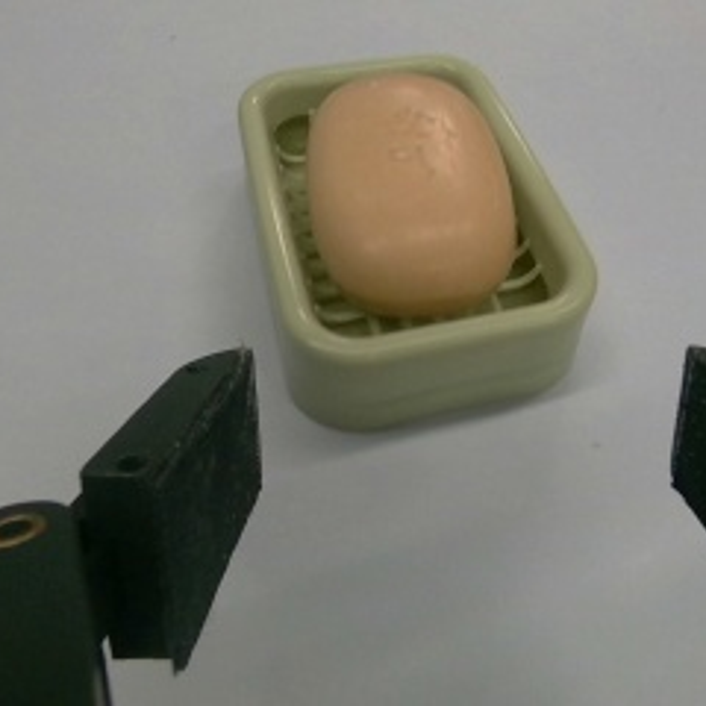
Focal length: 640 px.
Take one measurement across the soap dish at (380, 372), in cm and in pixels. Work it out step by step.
True size ≈ 8.4 cm
Edges: (266, 262), (564, 206)
Size in pixels = √((564 − 266)² + (262 − 206)²) = 303 px
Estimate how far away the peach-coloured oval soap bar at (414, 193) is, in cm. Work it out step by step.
True size ≈ 5.4 cm
Edges: (309, 203), (508, 186)
Size in pixels = √((508 − 309)² + (203 − 186)²) = 200 px
Distance = focal length × true size ÷ size in pixels = 640 × 5.4 ÷ 200 = 17.3 cm
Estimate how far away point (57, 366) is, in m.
0.18
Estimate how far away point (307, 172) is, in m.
0.18
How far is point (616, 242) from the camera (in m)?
0.22
